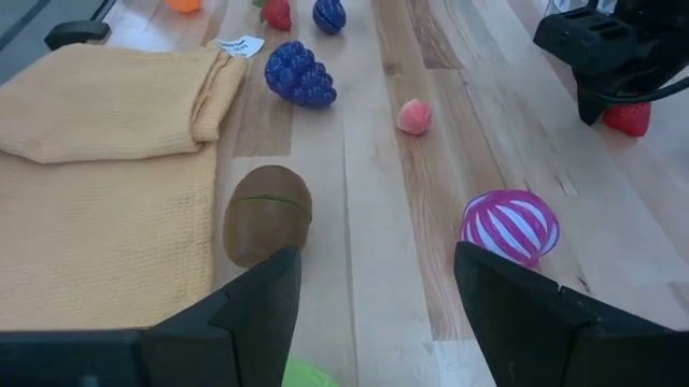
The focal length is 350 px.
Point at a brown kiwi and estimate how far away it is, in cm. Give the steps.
Pixel: (269, 208)
Edges: (223, 229), (310, 195)
Apparent span = √((310 - 223)² + (229 - 195)²) = 93 px
Actual span ≈ 5.5 cm
Distance from the camera = focal length × actual span / apparent span = 350 × 5.5 / 93 = 20.7 cm
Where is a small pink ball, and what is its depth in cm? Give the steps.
Pixel: (415, 118)
Edges: (409, 133), (421, 101)
Apparent span = √((421 - 409)² + (133 - 101)²) = 34 px
Actual span ≈ 2.7 cm
Distance from the camera = focal length × actual span / apparent span = 350 × 2.7 / 34 = 27.8 cm
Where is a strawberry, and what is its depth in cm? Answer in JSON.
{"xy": [628, 117], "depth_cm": 29.3}
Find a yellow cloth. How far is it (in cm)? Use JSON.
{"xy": [113, 111], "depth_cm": 28.1}
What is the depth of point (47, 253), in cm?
21.6
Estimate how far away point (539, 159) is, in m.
0.28
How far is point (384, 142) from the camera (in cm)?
29.1
